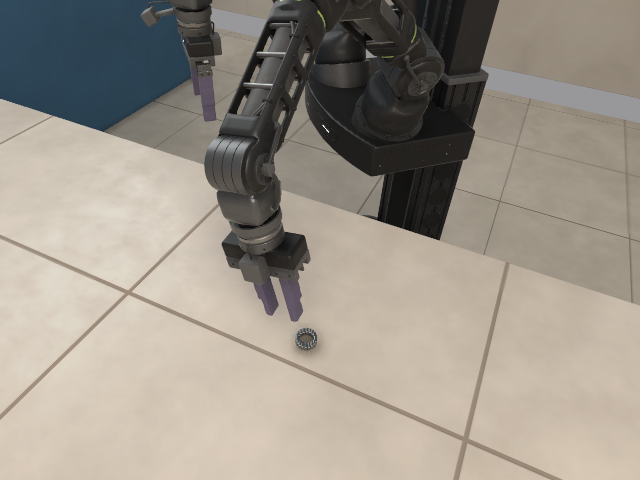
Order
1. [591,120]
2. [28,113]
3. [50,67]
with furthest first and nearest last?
[591,120], [50,67], [28,113]

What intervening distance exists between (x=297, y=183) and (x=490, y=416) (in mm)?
1844

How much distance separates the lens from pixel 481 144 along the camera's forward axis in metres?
2.790

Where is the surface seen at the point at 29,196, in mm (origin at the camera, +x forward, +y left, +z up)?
(1022, 625, 94)

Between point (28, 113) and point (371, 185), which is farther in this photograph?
point (371, 185)

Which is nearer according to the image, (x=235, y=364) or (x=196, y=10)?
(x=235, y=364)

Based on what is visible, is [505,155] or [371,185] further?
[505,155]

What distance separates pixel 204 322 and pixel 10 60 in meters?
1.964

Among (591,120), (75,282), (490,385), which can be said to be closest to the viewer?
(490,385)

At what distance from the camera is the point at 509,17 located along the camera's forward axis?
133.31 inches

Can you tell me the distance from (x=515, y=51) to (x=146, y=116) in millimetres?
2647

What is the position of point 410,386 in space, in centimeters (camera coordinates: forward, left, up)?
(72.9, -13.9, -22.5)

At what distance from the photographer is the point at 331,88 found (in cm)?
122.8

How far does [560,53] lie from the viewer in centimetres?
338.7

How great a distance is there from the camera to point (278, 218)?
2.001 ft

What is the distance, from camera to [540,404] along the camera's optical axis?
0.717 m

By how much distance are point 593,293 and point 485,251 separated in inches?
48.93

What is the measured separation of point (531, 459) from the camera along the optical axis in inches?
25.77

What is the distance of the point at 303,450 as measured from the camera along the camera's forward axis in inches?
25.56

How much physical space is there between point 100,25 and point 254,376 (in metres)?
2.400

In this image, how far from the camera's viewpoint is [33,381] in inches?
27.79

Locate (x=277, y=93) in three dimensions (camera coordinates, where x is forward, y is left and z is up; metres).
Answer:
(0.564, 0.050, 0.174)

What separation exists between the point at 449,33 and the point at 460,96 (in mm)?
150
